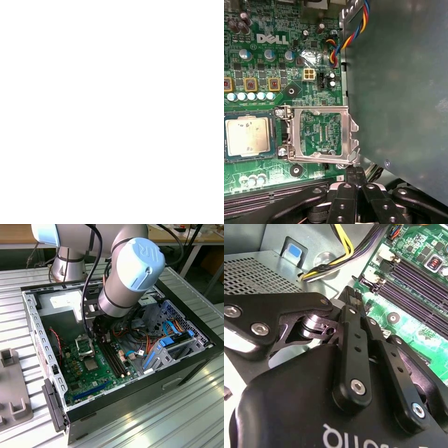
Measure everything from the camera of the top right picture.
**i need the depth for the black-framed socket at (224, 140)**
0.16 meters

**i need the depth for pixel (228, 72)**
0.16 meters

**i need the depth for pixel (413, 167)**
0.10 meters

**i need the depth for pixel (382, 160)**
0.14 meters

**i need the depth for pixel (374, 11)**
0.13 meters

